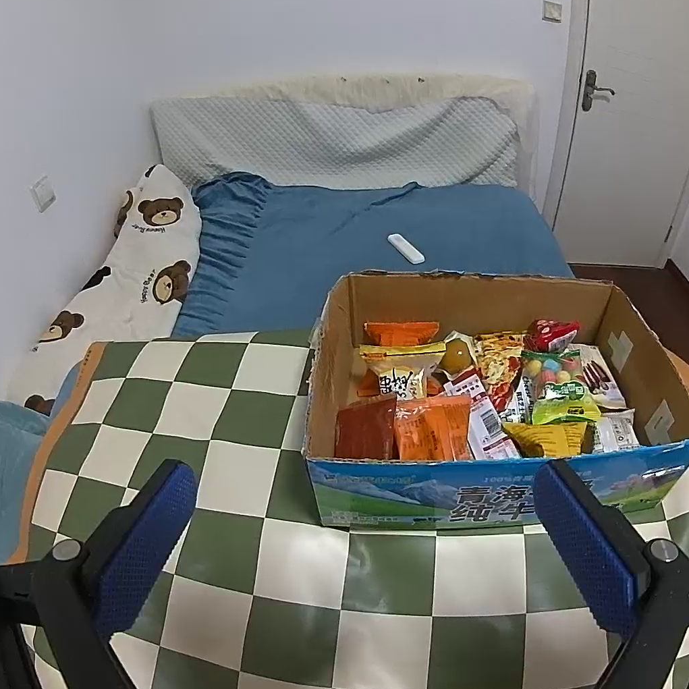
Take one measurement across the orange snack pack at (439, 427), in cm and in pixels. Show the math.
Actual size ≈ 6.5 cm
Edges: (395, 429), (467, 427)
Size in the image = sqrt((467 - 395)^2 + (429 - 427)^2) = 72 px
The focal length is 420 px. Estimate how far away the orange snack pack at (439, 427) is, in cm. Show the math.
Distance from the camera = focal length * actual size / size in the image = 420 * 6.5 / 72 = 37.9 cm
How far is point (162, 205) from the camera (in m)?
1.23
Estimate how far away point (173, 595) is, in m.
0.30
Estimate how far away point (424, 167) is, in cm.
151.6
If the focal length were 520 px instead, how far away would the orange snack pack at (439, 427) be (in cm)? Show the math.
Distance from the camera = focal length * actual size / size in the image = 520 * 6.5 / 72 = 46.9 cm
